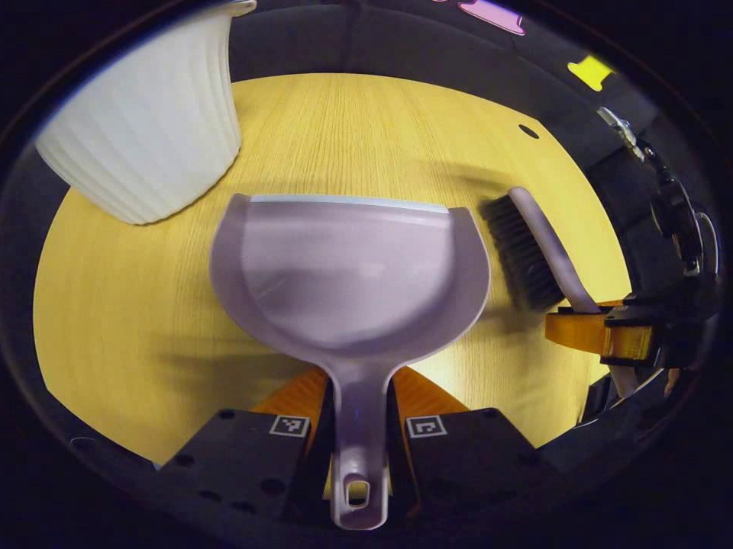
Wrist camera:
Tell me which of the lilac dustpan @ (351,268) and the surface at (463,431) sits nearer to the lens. the surface at (463,431)
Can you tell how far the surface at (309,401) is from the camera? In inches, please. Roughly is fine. 4 in
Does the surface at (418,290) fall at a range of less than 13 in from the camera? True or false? true
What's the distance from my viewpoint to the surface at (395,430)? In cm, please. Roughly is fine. 8 cm
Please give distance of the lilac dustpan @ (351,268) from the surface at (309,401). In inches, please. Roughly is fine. 4 in
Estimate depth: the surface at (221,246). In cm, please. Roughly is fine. 14 cm
